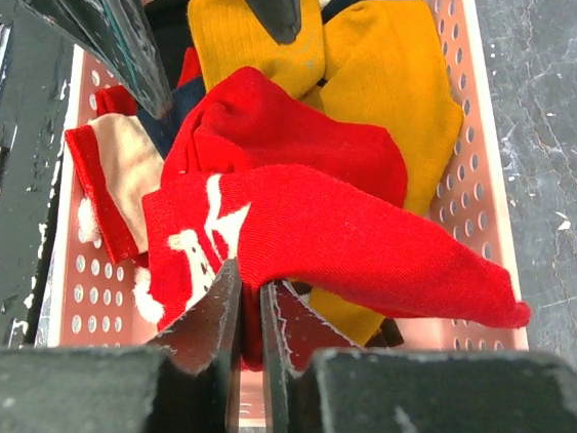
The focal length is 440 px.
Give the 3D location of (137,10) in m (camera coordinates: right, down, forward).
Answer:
(-0.044, -0.060, 0.125)

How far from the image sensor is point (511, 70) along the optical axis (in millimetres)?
315

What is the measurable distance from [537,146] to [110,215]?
0.889ft

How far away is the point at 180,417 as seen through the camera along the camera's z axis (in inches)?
1.81

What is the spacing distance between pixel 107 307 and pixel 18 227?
0.357 ft

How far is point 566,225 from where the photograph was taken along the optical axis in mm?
289

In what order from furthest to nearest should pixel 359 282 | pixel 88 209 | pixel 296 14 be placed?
pixel 88 209, pixel 296 14, pixel 359 282

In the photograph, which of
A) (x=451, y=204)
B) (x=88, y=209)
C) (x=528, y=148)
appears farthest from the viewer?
(x=528, y=148)

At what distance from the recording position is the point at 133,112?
0.858 ft

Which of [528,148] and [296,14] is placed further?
[528,148]

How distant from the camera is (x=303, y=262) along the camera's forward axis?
12.2 centimetres

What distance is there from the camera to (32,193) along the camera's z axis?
29.9 cm

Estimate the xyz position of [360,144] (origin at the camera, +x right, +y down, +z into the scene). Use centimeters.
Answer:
(3.5, -3.6, 22.5)

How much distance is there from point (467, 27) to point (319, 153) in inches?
3.95

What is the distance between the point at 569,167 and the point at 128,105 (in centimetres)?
28.1

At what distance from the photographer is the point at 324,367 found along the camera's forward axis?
36mm

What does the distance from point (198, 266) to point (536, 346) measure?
21.9cm

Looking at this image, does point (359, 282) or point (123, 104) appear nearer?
point (359, 282)

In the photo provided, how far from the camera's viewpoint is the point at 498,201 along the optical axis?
20.6 centimetres

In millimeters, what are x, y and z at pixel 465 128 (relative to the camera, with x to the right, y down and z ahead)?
(90, -45, 233)

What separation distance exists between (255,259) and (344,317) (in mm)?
117

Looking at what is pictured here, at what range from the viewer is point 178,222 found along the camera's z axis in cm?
16.9

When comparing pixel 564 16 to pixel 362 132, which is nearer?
pixel 362 132
